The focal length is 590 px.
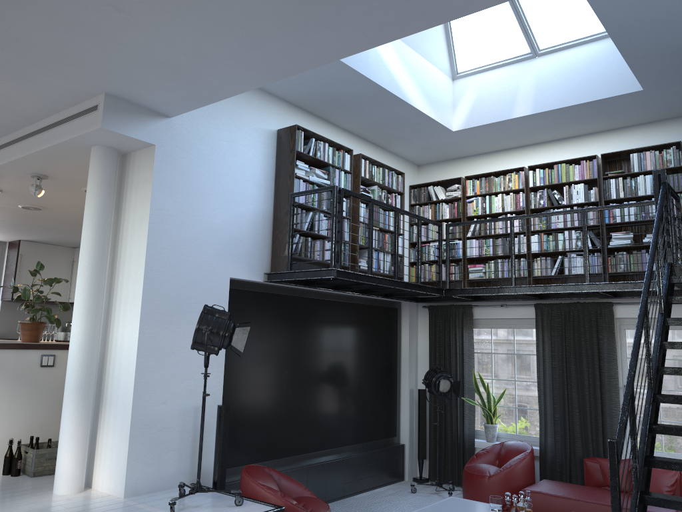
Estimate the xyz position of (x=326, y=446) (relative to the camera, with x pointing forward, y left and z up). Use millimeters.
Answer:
(6973, 169, -2526)

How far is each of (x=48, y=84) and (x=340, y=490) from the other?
5326mm

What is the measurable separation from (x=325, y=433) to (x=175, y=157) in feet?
12.0

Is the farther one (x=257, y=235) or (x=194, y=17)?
(x=257, y=235)

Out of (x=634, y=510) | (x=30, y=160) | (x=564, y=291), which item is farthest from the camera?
(x=564, y=291)

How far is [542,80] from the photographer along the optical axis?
274 inches

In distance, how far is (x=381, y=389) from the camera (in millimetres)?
7955

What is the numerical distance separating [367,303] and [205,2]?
5015 millimetres

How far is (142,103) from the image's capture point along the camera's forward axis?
17.0 feet

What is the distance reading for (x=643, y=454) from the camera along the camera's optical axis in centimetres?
352

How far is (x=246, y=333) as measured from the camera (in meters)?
4.78

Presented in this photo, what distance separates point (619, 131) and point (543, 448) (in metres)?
4.01

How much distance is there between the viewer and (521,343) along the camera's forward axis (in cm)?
780

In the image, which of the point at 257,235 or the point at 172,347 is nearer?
the point at 172,347

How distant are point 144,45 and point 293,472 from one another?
4.59 meters

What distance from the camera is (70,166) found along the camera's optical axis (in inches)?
240

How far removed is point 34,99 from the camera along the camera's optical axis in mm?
5177

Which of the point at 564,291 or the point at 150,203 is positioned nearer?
the point at 150,203

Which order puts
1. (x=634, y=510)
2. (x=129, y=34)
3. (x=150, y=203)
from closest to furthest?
(x=634, y=510), (x=129, y=34), (x=150, y=203)

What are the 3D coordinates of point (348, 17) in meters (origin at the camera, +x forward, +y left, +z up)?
(3.72, -0.05, 1.36)

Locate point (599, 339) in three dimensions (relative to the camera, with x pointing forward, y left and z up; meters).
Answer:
(7.01, -3.06, -1.27)

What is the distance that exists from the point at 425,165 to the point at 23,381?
19.7 ft

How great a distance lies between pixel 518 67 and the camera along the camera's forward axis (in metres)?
7.16
